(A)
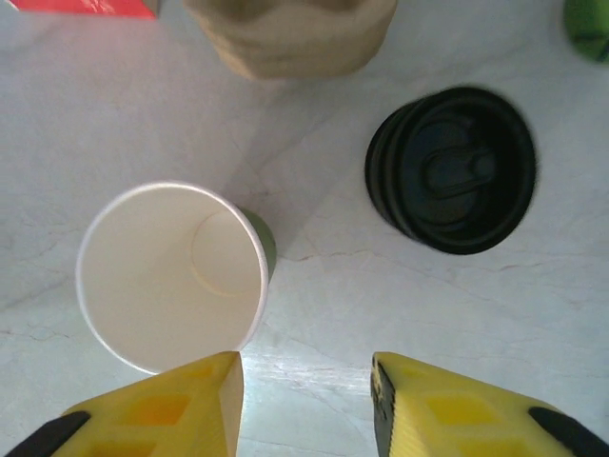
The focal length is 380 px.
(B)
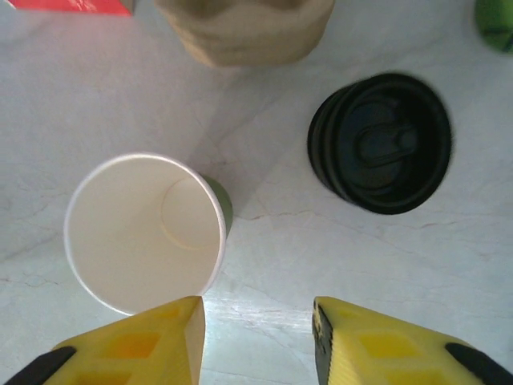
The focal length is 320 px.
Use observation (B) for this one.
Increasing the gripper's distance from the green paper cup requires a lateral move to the left.
